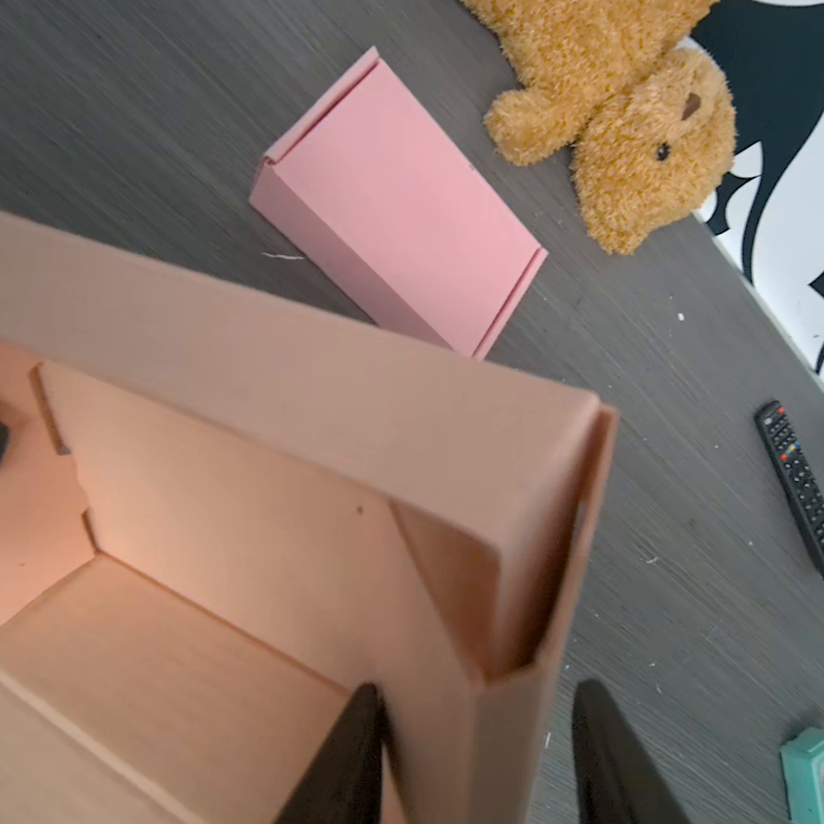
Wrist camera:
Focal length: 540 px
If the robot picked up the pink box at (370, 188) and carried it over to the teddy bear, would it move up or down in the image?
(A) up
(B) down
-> (A)
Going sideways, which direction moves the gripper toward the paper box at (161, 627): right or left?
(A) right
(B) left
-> (B)
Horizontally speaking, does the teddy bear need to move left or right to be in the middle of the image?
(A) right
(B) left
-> (B)
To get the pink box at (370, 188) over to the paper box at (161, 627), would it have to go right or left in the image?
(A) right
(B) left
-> (B)
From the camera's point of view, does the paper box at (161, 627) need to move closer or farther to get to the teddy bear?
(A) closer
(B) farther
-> (B)
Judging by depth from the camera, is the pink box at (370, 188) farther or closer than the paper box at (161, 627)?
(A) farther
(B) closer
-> (A)
